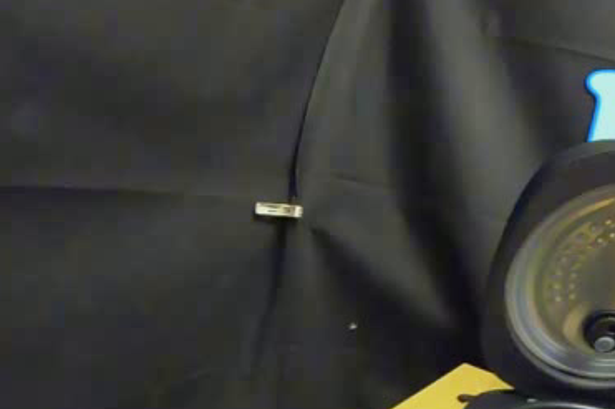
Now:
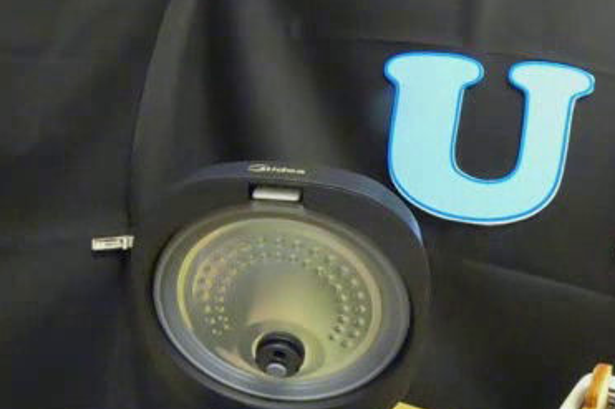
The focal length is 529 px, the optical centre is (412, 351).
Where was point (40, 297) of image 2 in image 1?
[195, 257]
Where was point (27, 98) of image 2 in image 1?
[216, 41]
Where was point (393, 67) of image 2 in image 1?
[595, 80]
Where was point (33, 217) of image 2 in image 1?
[203, 170]
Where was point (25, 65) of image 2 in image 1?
[218, 6]
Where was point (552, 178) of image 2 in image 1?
out of view
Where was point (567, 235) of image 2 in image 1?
out of view
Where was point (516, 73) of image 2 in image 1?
out of view
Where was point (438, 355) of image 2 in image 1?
hidden
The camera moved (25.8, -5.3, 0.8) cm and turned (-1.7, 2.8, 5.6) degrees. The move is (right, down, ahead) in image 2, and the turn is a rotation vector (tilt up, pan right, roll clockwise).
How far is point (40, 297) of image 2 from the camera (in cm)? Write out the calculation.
In image 1: (195, 257)
Lens distortion: too large to triangulate
Depth by eye: about 78.8 cm
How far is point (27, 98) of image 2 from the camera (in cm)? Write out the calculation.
In image 1: (216, 41)
Lens distortion: too large to triangulate
Depth by eye: about 62.0 cm
